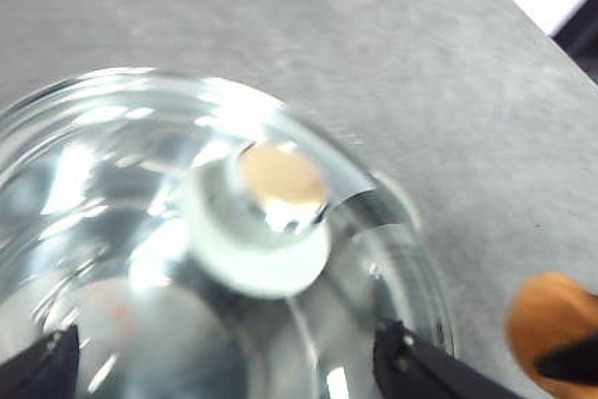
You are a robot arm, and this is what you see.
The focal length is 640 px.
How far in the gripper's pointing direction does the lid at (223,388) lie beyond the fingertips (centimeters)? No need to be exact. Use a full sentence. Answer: The axial distance from the jaws to the lid at (223,388) is 22 centimeters.
